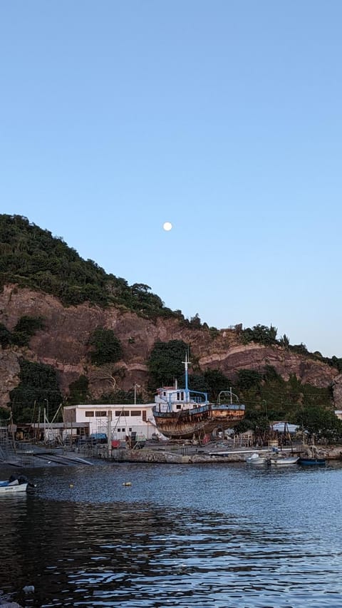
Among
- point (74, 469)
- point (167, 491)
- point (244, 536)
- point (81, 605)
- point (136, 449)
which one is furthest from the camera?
point (136, 449)

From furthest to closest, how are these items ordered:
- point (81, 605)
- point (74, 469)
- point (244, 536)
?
1. point (74, 469)
2. point (244, 536)
3. point (81, 605)

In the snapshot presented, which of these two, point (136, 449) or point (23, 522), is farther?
point (136, 449)

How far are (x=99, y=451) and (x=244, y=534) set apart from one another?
52.2 meters

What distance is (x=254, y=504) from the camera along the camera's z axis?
3950cm

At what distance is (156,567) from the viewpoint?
22.6m

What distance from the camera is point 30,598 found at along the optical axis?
18766 mm

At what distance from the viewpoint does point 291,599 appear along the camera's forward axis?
1856 cm

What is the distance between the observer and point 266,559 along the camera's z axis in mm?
23641

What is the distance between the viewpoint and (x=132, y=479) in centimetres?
5453

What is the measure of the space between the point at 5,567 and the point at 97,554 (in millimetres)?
3572

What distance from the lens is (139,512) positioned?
1406 inches

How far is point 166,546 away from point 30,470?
39981mm

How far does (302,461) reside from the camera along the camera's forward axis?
239 feet

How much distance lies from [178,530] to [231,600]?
1192 cm

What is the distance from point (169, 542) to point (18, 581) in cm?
814

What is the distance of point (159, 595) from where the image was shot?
19.0 metres

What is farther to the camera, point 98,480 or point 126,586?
point 98,480

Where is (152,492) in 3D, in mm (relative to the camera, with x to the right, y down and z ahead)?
(-1272, 13167, 45469)

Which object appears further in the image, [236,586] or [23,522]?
[23,522]

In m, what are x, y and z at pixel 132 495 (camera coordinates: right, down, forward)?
(-2.61, 12.82, 43.62)

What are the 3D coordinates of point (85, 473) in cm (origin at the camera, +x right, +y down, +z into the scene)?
(-788, 1569, 6009)

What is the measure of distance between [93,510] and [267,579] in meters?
17.6
